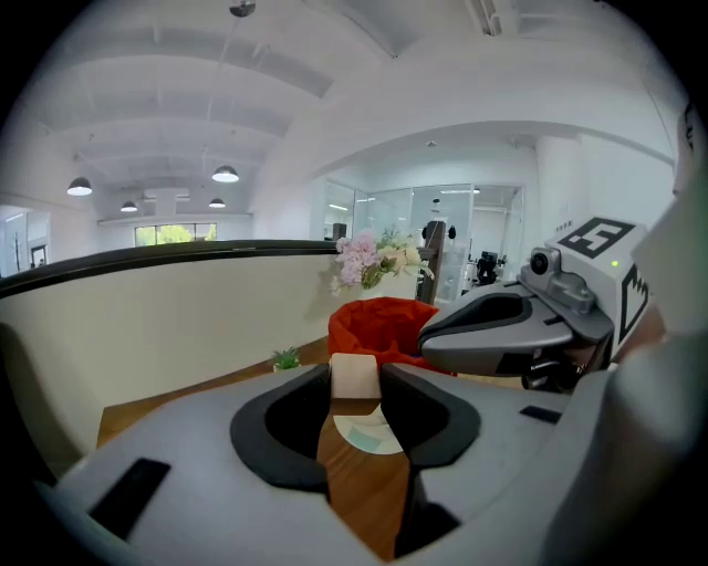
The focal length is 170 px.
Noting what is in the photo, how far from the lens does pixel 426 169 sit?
2909 millimetres

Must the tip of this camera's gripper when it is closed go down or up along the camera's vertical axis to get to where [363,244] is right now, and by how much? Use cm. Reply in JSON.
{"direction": "up", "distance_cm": 14.3}

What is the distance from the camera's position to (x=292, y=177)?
113.01 inches

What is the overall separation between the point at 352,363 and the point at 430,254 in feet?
4.627

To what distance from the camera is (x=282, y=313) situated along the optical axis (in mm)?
387

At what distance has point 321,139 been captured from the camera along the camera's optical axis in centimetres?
220.4

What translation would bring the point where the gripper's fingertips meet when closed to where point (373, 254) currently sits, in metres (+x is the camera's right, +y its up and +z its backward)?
(0.031, 0.119, -0.263)

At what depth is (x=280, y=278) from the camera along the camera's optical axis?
1.206ft

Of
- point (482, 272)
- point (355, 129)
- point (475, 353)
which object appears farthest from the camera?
point (482, 272)

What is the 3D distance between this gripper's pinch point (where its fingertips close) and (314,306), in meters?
0.368

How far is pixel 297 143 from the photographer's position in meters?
2.613

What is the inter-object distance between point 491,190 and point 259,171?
5655 millimetres

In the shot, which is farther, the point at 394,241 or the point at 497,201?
the point at 497,201

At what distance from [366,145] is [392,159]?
188.6 centimetres

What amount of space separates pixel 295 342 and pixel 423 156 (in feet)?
12.845

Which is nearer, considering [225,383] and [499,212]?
[225,383]

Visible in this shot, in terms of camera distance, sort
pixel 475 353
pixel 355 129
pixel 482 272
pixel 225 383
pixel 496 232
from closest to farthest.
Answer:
pixel 475 353, pixel 225 383, pixel 355 129, pixel 496 232, pixel 482 272

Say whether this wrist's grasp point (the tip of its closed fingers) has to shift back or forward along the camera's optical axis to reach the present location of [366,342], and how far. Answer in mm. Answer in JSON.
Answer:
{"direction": "forward", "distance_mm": 189}

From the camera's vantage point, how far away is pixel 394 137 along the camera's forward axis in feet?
4.866

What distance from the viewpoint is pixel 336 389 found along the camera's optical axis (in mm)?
100

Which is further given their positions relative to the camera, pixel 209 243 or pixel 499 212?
pixel 499 212

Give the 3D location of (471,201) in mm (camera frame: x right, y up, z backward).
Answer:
(2181, 1550, -2591)

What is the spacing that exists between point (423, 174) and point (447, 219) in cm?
110.0

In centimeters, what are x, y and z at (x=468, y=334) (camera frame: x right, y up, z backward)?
(7.5, -3.4, -9.7)

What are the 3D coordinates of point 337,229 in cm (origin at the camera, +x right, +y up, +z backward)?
(-25.8, 78.0, -231.4)

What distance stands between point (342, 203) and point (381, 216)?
3.219 feet

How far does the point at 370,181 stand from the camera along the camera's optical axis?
381.9 cm
